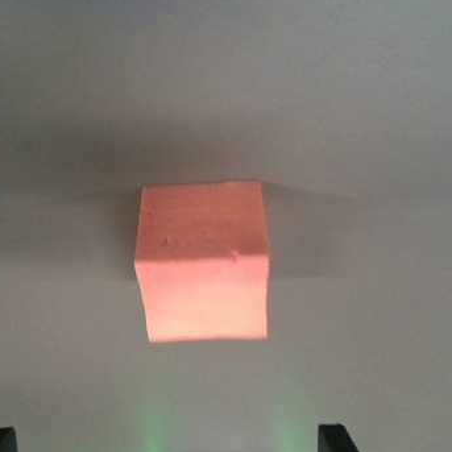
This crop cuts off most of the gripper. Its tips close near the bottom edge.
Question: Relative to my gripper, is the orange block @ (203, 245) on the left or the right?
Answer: right

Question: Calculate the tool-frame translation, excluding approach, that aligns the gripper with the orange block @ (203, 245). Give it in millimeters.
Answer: right 12 millimeters, up 52 millimeters

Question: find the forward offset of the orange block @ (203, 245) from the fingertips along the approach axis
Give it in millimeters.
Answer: ~79 millimeters

